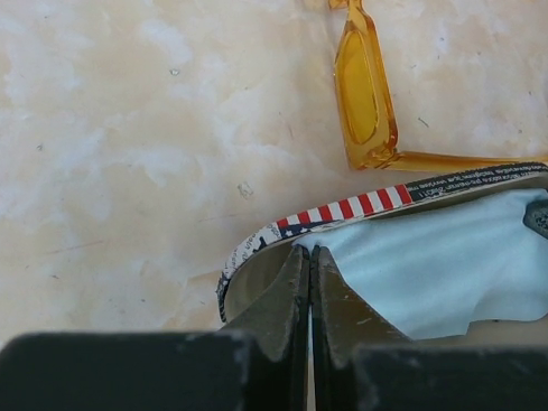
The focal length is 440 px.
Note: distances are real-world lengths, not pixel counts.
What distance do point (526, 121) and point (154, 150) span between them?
21.1cm

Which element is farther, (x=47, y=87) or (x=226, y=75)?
(x=226, y=75)

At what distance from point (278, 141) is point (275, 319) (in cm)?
13.0

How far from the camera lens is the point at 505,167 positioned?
175mm

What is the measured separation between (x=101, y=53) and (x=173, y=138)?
0.05 metres

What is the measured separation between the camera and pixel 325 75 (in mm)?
219

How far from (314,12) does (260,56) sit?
1.63 inches

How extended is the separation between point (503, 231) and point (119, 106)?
0.569ft

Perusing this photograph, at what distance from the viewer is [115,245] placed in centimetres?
17.9

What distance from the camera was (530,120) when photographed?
24.9 centimetres

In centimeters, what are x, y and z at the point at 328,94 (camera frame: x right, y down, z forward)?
(2.8, -5.6, 21.7)

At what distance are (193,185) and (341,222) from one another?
7.3cm

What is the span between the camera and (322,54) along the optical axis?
0.726ft

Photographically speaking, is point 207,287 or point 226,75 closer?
point 207,287

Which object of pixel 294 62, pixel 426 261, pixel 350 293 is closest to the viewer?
pixel 350 293

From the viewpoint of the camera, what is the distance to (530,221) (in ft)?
0.60

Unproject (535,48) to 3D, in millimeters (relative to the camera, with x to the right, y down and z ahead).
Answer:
(165, -100, 262)

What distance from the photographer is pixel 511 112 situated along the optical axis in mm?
246

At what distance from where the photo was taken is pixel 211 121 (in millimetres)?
199

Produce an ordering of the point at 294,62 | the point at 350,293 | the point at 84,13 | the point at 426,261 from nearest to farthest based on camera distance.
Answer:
the point at 350,293 < the point at 426,261 < the point at 84,13 < the point at 294,62

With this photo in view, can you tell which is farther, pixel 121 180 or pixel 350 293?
pixel 121 180

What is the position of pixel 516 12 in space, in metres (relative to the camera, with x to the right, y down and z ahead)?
(0.154, -0.123, 0.264)

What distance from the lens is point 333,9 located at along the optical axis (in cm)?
22.9
